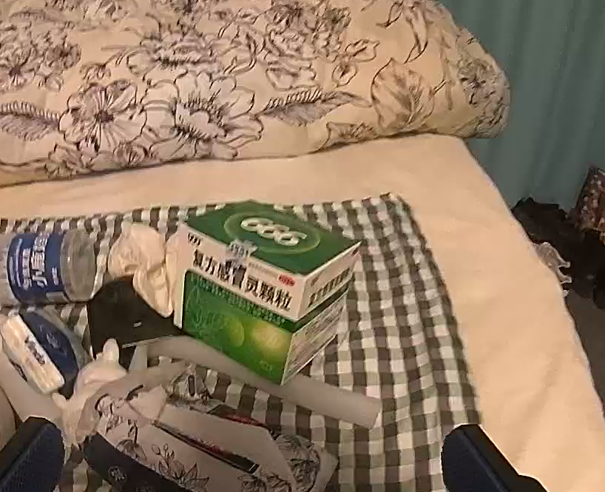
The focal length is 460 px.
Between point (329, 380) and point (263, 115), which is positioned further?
point (263, 115)

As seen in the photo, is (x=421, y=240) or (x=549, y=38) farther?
(x=549, y=38)

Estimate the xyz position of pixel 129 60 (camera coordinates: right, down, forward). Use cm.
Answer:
(-20.3, -23.1, 49.6)

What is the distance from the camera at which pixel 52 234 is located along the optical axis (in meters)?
0.33

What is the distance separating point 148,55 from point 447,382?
0.48m

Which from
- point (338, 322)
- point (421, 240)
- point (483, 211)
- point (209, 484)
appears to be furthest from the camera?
point (483, 211)

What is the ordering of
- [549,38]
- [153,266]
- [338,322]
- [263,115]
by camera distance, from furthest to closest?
[549,38] > [263,115] > [338,322] > [153,266]

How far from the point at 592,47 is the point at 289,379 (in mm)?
1482

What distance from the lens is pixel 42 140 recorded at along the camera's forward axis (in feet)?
1.52

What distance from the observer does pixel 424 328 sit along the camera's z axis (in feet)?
1.08

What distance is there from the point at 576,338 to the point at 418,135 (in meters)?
0.38

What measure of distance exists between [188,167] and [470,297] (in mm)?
351

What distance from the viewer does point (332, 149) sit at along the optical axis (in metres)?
0.57

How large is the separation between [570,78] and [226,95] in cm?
126.5

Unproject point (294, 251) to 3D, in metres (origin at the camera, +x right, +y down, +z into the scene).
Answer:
(-0.004, 0.003, 0.267)

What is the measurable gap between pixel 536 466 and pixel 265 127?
442 mm

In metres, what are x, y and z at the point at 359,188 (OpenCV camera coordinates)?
(0.063, -0.064, 0.501)

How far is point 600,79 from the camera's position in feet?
4.00

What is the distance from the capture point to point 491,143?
4.550 feet

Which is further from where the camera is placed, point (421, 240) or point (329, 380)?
point (421, 240)

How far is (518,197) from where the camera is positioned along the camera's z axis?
5.031 feet

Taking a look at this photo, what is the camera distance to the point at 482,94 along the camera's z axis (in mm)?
612

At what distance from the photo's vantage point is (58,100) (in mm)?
467
